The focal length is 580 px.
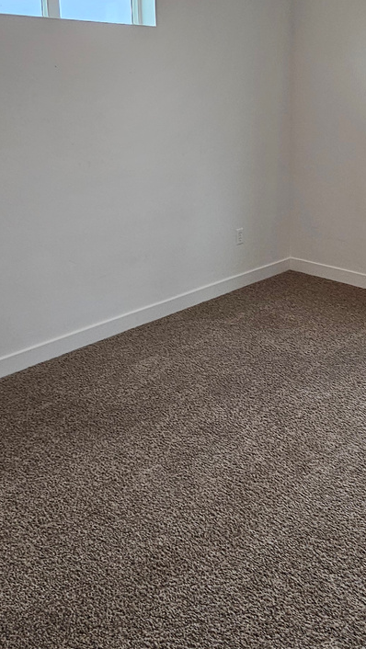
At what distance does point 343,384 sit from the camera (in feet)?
9.36

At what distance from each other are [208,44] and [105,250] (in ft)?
4.78

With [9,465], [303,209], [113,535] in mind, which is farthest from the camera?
[303,209]

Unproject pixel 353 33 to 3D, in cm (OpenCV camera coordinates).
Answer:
(115, -198, 356)

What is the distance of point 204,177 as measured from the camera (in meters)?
3.69

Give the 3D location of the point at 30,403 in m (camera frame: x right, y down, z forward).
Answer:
(-0.70, 0.33, 2.84)

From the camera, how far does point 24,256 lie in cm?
299

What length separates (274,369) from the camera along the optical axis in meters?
3.03

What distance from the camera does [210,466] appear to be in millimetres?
2348

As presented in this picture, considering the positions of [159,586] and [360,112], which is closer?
[159,586]

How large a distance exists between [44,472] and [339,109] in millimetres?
3000

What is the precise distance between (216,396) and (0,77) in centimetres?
182

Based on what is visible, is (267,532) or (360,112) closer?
(267,532)

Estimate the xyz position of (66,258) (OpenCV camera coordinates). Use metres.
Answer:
(-0.62, -0.38, 3.16)

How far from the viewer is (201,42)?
3.35m

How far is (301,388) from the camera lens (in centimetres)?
284

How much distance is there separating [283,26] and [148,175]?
5.30 ft

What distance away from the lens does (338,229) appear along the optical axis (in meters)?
4.13

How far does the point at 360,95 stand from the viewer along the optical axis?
144 inches

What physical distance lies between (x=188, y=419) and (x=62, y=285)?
1075mm

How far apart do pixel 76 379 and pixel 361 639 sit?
1782 mm

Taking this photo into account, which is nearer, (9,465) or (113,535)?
(113,535)

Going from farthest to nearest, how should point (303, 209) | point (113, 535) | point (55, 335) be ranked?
point (303, 209)
point (55, 335)
point (113, 535)
